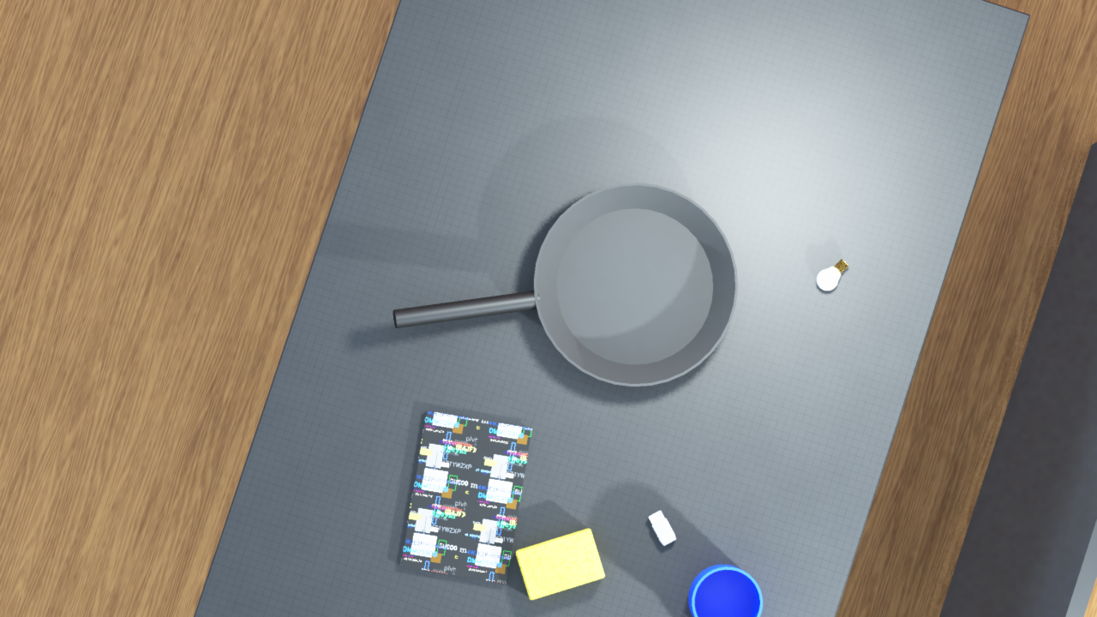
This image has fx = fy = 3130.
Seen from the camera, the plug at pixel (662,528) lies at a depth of 3.7 meters.
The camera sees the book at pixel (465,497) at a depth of 3.7 meters.
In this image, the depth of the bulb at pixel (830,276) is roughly 3.7 meters.
